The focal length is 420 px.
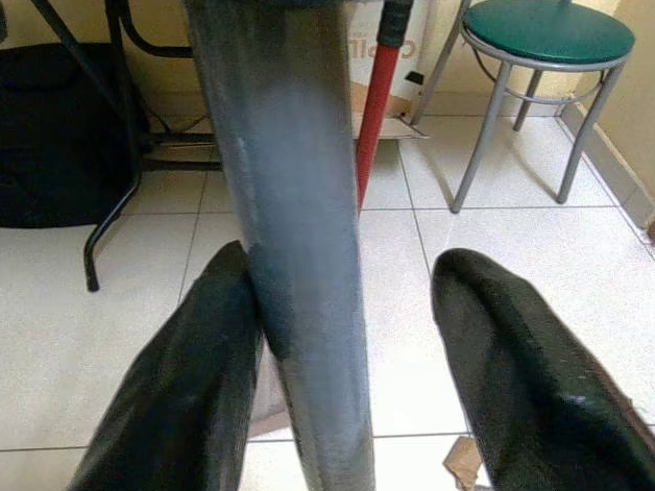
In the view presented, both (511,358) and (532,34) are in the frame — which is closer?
(511,358)

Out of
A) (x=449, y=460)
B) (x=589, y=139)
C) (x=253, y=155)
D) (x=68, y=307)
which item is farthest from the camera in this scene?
(x=589, y=139)

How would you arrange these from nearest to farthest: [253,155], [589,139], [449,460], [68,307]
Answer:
[253,155] → [449,460] → [68,307] → [589,139]

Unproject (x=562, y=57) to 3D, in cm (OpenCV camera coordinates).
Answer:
(45.2, -36.1, 80.6)

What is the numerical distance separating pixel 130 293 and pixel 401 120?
855 millimetres

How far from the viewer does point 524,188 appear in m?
1.130

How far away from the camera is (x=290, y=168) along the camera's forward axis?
0.063 metres

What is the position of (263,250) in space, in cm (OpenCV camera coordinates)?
(-1.1, 0.1, 7.1)

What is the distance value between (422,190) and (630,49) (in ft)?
1.683

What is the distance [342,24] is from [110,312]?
96.0 centimetres

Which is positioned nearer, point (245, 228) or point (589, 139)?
point (245, 228)

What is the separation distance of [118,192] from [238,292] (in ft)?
3.525

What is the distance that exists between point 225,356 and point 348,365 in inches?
1.28

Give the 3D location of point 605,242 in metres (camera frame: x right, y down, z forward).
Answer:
(0.670, -0.008, 1.015)

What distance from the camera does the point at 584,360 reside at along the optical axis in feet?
0.202

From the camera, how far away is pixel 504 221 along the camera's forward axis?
1054 millimetres

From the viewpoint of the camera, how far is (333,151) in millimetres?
64

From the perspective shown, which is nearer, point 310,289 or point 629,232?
point 310,289

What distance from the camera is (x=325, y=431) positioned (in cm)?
10.3

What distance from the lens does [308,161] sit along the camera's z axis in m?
0.063

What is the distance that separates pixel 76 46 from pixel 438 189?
0.853 meters

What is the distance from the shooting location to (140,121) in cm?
114.4

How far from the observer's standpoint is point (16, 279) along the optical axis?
932mm
